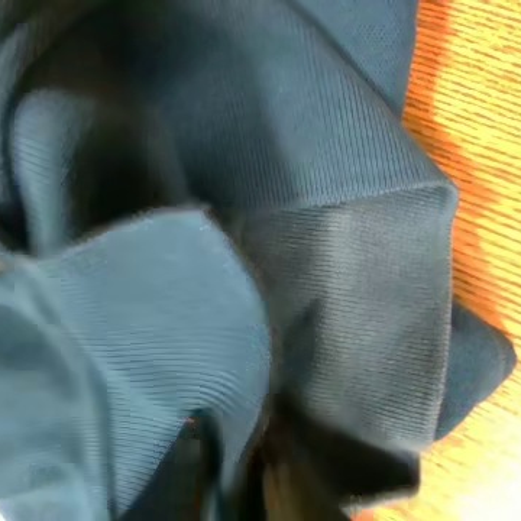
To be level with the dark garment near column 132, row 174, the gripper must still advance 2.3 inches.
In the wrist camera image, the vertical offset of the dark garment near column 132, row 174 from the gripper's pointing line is 1.5 inches up.
